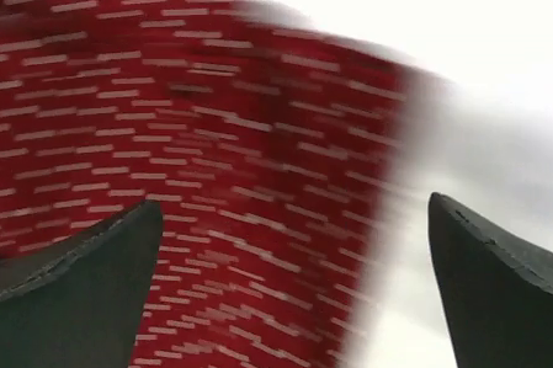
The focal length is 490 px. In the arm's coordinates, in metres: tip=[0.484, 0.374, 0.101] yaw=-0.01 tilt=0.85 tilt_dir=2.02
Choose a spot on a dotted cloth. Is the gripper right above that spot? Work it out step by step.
Dotted cloth: pixel (99, 118)
Spot straight below the gripper: (359, 177)
Error right in the picture ≈ -0.112 m
Error up in the picture ≈ 0.024 m
Picture right, in the arm's axes = (cos(yaw), sin(yaw)) = (cos(-0.01), sin(-0.01)) = (1.000, -0.010)
Picture up, in the arm's axes = (-sin(yaw), cos(yaw)) = (0.010, 1.000)
Move = error right · picture right + error up · picture up = -0.112 · (1.000, -0.010) + 0.024 · (0.010, 1.000) = (-0.112, 0.025) m
New position = tip + move = (0.484, 0.374) + (-0.112, 0.025) = (0.372, 0.399) m
Distance to move = √((-0.112)² + 0.025²) = 0.115 m
Lined up (within 0.02 m)? 0.115 ≥ 0.02, so no
